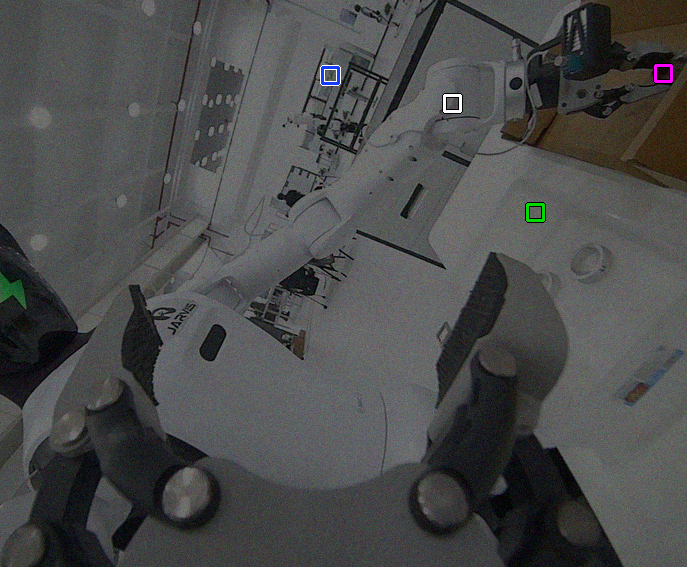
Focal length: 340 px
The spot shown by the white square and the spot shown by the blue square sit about 20 feet from each other.
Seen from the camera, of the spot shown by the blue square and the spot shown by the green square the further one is the spot shown by the blue square.
